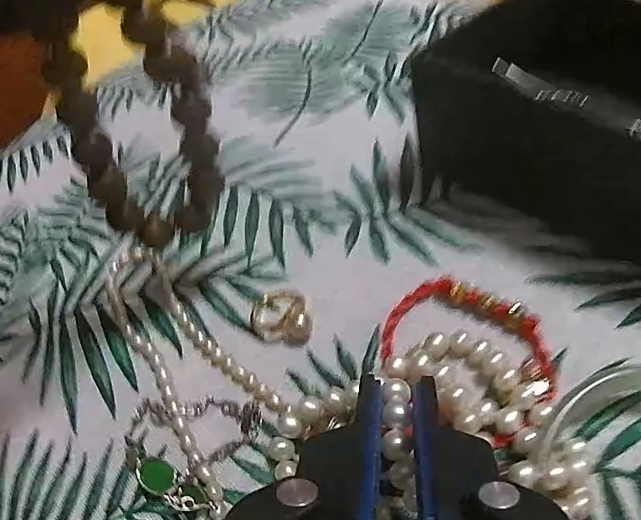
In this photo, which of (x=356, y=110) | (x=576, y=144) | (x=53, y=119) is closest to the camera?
(x=576, y=144)

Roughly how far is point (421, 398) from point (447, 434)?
0.049 feet

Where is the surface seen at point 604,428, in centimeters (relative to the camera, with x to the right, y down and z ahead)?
(8.4, 5.1, 13.1)

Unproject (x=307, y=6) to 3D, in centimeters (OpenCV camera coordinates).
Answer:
(-1.6, -20.8, 38.8)

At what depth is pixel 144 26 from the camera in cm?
12.9

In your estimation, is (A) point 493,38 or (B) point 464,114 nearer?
(B) point 464,114

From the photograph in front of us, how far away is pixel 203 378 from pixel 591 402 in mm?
129

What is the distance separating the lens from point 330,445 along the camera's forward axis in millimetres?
95

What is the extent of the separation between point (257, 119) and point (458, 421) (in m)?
0.202

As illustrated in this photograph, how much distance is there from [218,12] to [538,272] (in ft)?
1.261

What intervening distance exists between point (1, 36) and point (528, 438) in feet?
0.585

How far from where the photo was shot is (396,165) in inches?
9.02

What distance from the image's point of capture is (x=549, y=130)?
15.4 cm

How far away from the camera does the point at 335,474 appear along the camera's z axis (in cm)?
8.7

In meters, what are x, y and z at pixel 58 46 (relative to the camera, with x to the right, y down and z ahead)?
(-0.073, -0.057, 0.119)

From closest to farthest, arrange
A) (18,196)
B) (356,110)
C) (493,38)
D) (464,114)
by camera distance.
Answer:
(464,114)
(493,38)
(356,110)
(18,196)

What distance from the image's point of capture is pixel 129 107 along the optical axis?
13.05 inches

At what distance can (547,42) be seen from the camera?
0.797ft

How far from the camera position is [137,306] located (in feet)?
0.674

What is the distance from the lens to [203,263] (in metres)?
0.213

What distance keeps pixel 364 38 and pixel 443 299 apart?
22.0cm

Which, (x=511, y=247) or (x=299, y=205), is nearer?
(x=511, y=247)

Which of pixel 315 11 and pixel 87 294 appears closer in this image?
pixel 87 294
